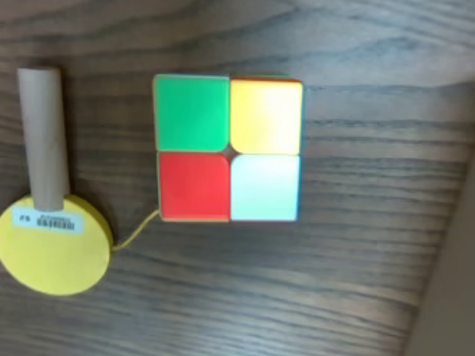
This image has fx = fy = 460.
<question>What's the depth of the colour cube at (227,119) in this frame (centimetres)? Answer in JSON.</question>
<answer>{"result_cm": 15.2}</answer>
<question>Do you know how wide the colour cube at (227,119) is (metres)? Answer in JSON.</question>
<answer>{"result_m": 0.048}</answer>
